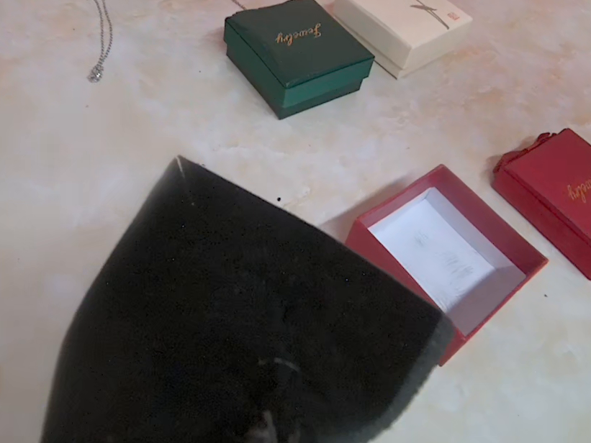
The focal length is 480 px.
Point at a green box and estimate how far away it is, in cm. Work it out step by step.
Pixel: (292, 49)
Edges: (260, 7), (335, 98)
Apparent span = sqrt((335 - 260)^2 + (98 - 7)^2) = 118 px
Real span: about 9.0 cm
Distance = focal length * real span / apparent span = 480 * 9.0 / 118 = 36.6 cm
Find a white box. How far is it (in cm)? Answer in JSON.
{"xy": [398, 16], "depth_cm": 40.9}
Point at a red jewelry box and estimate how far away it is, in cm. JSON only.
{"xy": [580, 199], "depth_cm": 32.6}
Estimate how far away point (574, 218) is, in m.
0.31
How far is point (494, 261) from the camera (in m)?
0.30
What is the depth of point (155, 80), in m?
0.36
